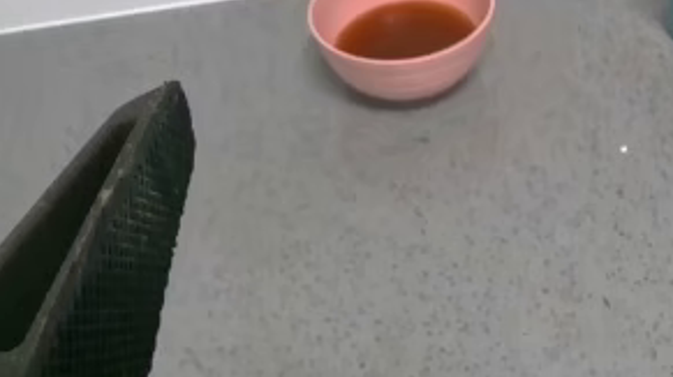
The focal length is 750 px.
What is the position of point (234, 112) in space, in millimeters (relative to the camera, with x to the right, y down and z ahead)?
(-83, -65, 636)

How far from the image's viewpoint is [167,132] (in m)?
0.114

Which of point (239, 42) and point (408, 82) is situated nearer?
point (408, 82)

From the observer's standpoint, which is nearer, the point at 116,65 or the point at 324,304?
the point at 324,304

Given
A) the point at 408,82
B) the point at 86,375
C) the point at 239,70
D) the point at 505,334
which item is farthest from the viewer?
the point at 239,70

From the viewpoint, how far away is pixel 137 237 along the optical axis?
0.334 feet

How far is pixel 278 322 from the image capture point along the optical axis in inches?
19.49

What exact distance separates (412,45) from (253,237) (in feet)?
0.690

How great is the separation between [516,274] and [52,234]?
0.424 metres

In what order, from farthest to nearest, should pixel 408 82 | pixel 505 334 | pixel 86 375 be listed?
pixel 408 82, pixel 505 334, pixel 86 375

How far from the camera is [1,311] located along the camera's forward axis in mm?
86

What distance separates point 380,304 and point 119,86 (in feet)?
1.104

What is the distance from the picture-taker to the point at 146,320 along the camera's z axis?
10.3 cm

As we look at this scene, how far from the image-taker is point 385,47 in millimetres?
620

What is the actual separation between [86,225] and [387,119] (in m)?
0.516

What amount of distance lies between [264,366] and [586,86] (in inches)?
12.95

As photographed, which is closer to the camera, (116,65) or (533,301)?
(533,301)

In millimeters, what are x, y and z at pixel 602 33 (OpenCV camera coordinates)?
(231, -134, 620)

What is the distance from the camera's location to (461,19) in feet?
2.030

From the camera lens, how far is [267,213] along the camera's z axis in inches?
21.90

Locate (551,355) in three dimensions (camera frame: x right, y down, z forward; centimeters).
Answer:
(13.0, 10.0, 44.5)

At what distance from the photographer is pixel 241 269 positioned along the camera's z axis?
0.529 m

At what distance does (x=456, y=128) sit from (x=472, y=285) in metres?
0.145
